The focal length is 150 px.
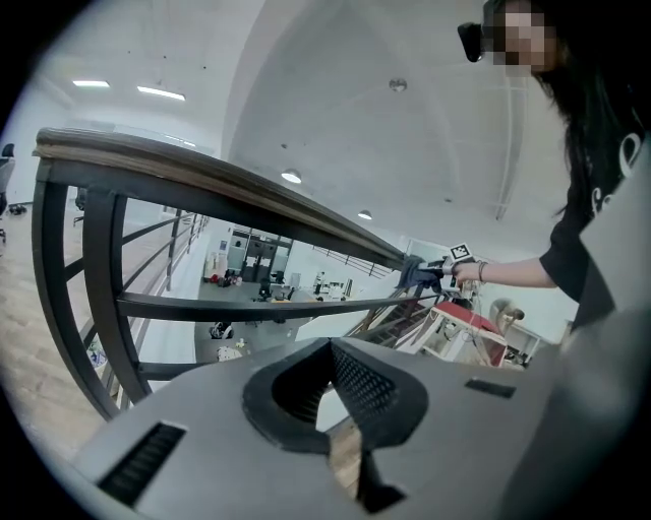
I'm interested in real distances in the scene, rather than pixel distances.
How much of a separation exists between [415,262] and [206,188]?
647 mm

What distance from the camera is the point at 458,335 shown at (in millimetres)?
954

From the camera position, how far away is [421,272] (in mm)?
518

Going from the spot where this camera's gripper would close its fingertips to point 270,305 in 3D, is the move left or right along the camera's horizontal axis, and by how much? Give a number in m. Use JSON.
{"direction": "left", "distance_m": 0.144}

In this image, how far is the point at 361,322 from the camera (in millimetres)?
3905

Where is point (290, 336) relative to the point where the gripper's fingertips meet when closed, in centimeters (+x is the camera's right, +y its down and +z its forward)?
(-144.8, 279.8, 520.8)

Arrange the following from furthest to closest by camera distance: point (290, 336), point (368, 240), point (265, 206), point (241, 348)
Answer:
point (290, 336), point (241, 348), point (368, 240), point (265, 206)

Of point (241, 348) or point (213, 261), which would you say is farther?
point (213, 261)

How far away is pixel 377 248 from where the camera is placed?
0.49 m

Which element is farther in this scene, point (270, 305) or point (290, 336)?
point (290, 336)

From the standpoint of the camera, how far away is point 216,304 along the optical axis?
0.25 metres

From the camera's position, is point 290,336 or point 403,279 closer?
point 403,279

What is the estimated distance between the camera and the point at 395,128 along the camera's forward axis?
2290 millimetres

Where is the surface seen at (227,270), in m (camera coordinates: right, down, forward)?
(-5.295, 0.511, 7.149)

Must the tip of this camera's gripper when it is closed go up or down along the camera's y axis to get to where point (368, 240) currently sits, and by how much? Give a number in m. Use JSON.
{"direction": "up", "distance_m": 0.115}

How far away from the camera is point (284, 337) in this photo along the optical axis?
16.806 feet

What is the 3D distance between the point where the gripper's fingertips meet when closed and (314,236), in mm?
251

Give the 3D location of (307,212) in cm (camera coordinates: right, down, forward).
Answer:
(-4.1, -9.5, 29.2)

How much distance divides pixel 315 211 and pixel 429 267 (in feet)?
1.47

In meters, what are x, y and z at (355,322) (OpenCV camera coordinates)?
(0.673, 1.560, 3.688)

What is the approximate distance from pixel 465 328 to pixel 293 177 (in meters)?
4.37

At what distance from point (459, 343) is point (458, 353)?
0.343 feet

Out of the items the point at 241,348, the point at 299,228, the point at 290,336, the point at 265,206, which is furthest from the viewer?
the point at 290,336

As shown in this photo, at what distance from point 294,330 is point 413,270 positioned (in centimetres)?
611.6

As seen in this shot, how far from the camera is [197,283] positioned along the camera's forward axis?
4.763 feet

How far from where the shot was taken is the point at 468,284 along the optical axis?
38.9cm

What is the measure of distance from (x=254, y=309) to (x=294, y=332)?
6.07 metres
